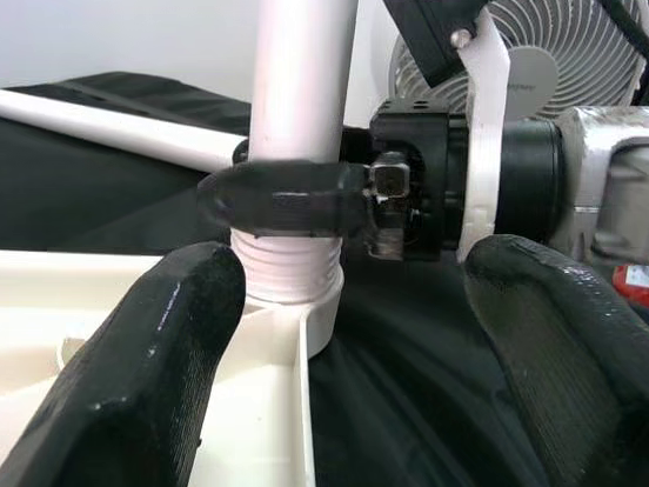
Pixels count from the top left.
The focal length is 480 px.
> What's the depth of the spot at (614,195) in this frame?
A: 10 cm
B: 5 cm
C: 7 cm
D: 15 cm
D
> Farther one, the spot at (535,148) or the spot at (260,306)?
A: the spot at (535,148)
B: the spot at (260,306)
B
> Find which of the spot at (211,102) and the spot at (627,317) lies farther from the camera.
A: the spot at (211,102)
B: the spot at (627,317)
A
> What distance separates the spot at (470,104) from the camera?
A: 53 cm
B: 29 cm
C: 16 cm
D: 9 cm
C
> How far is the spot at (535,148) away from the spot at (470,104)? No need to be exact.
3 cm
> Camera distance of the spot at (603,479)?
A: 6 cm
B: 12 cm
A
